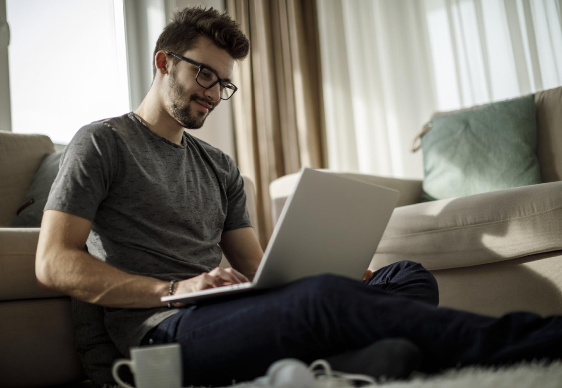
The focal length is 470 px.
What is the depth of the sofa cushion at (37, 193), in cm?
157.7
